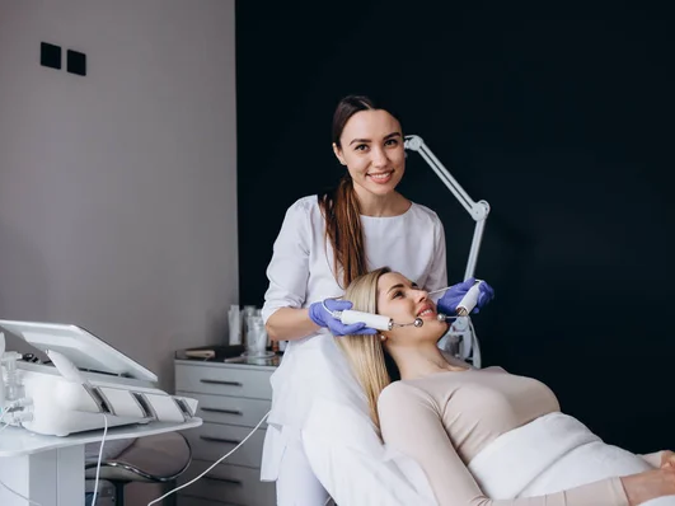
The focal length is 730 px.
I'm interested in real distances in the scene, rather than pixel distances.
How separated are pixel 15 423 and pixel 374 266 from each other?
0.87m

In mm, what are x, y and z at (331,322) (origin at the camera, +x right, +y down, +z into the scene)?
(-13, 139, 1478)

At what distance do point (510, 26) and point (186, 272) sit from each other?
1.60 meters

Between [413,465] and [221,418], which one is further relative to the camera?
[221,418]

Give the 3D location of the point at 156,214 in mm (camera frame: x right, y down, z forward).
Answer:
(-720, -155, 2924)

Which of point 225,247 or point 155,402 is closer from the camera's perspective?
point 155,402

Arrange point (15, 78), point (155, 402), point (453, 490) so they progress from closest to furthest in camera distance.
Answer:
point (453, 490) → point (155, 402) → point (15, 78)

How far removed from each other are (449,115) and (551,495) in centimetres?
185

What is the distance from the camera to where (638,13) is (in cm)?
246

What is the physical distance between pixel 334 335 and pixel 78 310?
55.5 inches

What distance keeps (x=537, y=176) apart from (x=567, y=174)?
0.11m

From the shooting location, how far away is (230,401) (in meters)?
2.75

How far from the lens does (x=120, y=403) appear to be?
4.95ft

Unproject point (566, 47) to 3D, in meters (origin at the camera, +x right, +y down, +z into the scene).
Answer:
(0.80, -0.72, 2.57)

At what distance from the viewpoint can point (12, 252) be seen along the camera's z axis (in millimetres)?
2368

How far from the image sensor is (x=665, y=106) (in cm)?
240

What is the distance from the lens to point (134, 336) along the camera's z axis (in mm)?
2793

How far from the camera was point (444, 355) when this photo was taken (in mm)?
1668

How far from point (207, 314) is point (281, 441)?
62.8 inches

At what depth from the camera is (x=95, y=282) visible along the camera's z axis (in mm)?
2656

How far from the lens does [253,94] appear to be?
3333 mm

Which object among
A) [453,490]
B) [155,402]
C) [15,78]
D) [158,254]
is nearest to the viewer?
[453,490]

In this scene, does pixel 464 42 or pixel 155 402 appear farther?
pixel 464 42
